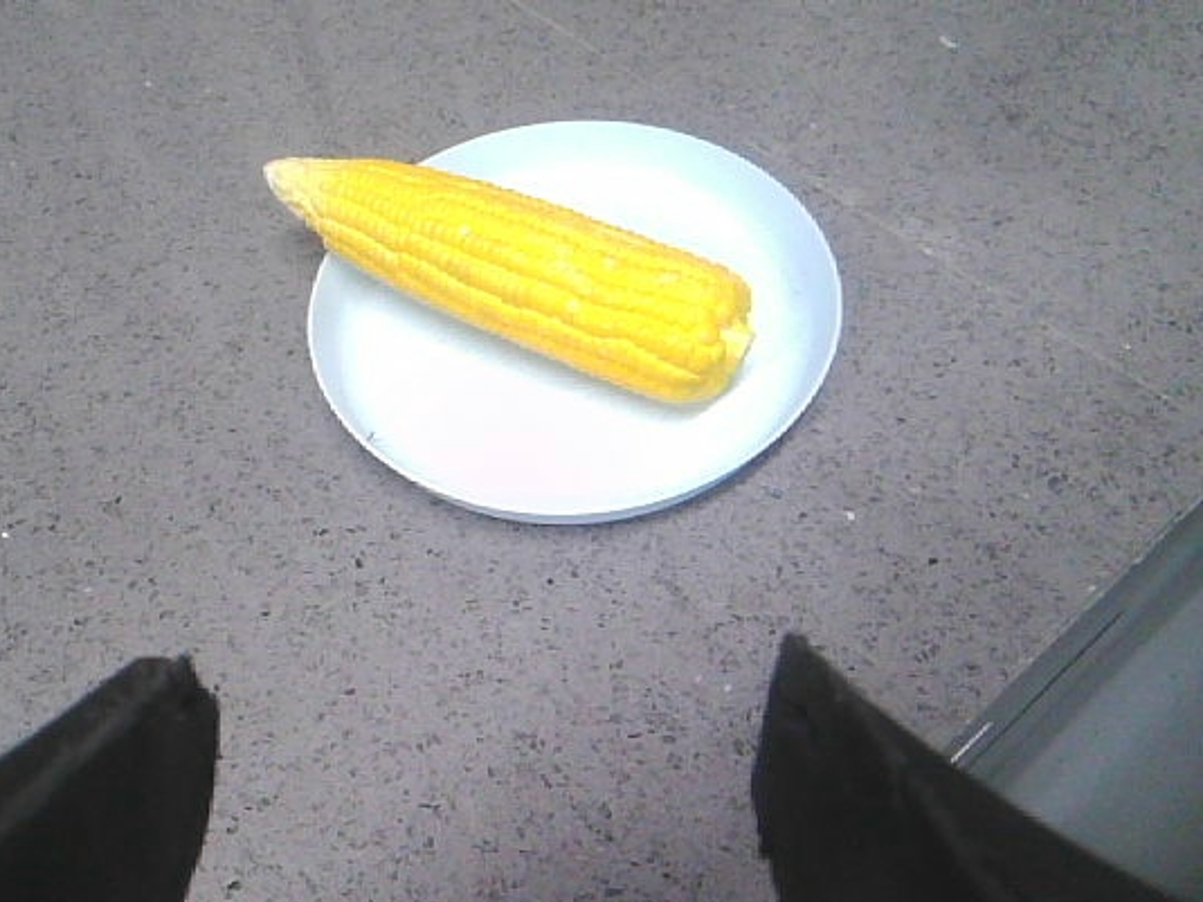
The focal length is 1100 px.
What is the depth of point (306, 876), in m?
0.299
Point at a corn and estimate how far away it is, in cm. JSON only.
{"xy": [590, 293], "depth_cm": 34.5}
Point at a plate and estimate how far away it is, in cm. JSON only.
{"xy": [491, 426], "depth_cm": 37.4}
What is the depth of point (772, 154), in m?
0.445
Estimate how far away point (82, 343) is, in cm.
42.2
